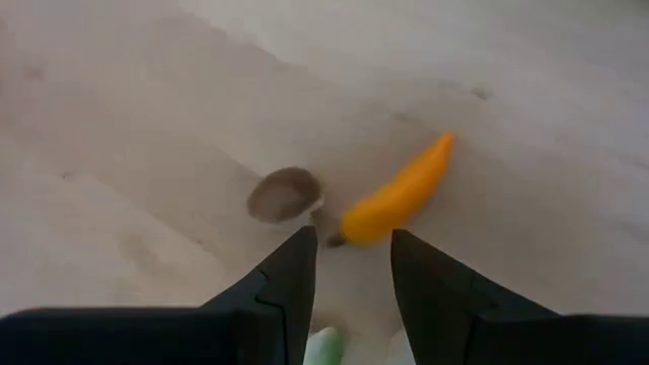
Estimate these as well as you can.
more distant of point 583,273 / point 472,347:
Point 583,273.
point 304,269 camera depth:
7.6 centimeters.
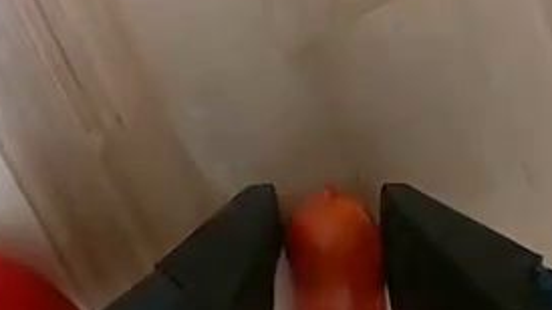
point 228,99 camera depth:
10.2 centimeters.
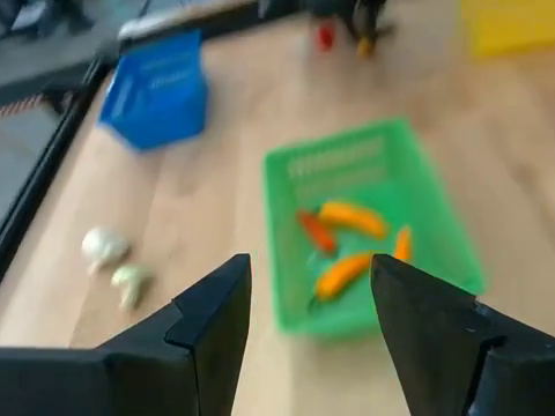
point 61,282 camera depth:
35.4 centimeters.
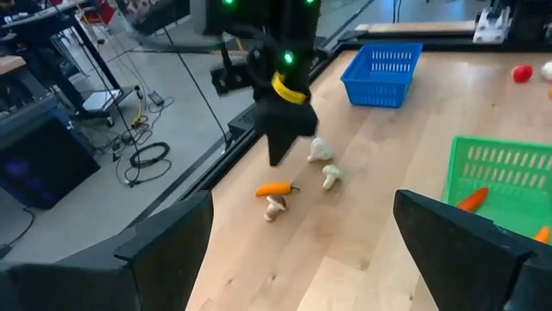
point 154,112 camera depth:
274.8 centimeters.
